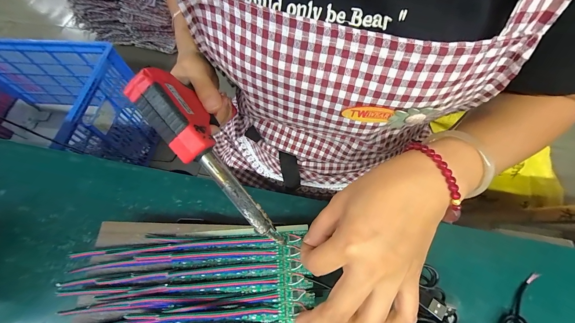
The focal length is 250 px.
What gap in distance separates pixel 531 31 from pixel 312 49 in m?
0.138

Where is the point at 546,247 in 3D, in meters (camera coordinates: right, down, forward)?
(0.258, 0.085, 0.251)

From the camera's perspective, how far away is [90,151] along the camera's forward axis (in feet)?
2.756

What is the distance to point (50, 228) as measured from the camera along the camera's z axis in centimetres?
29.5

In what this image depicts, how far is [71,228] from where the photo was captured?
293 millimetres

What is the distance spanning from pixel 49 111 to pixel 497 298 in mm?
1734

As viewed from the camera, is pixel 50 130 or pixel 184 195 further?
pixel 50 130

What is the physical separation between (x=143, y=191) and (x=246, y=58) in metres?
0.213

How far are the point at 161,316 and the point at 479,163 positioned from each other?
0.959ft

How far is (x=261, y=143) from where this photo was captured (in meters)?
0.367

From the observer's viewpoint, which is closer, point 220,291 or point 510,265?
point 220,291

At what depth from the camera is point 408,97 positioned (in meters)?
0.188

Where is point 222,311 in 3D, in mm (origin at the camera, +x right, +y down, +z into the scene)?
(-56, 131, 219)

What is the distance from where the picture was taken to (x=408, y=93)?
18.5cm

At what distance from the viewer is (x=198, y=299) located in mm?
222

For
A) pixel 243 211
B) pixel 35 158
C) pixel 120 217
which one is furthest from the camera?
pixel 35 158

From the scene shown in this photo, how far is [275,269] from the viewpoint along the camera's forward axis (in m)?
0.233

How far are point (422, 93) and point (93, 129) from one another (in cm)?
97.9

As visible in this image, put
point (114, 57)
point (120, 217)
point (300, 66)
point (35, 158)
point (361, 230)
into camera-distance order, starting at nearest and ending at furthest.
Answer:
point (361, 230)
point (300, 66)
point (120, 217)
point (35, 158)
point (114, 57)

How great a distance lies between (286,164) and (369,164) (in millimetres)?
112

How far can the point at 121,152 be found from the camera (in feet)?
3.183

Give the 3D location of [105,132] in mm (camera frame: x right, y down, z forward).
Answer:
(-635, -102, 881)

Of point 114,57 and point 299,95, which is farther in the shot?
point 114,57
